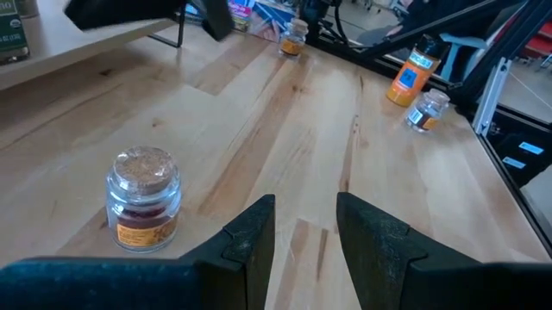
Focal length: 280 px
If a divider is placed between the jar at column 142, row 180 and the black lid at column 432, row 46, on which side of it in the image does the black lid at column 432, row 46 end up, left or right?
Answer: Right
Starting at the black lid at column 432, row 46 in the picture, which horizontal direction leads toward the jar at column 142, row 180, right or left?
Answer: Left
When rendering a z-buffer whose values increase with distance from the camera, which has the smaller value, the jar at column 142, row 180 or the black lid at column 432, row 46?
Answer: The jar
